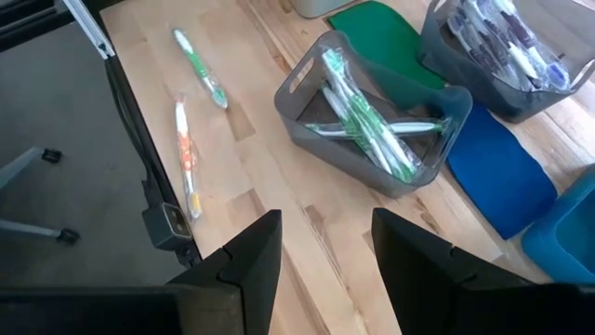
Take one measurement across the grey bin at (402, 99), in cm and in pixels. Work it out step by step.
Real size ≈ 14.3 cm
Edge pixels: (339, 168), (389, 71)
Size in pixels = sqrt((389 - 339)^2 + (168 - 71)^2) = 109 px
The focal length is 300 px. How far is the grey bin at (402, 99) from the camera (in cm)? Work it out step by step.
Depth = focal length * real size / size in pixels = 300 * 14.3 / 109 = 39.4 cm
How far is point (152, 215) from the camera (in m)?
0.33
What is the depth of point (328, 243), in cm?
36.8
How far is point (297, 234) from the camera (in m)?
0.37
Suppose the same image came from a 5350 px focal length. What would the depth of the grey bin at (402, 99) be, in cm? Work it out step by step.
Depth = focal length * real size / size in pixels = 5350 * 14.3 / 109 = 701.9 cm
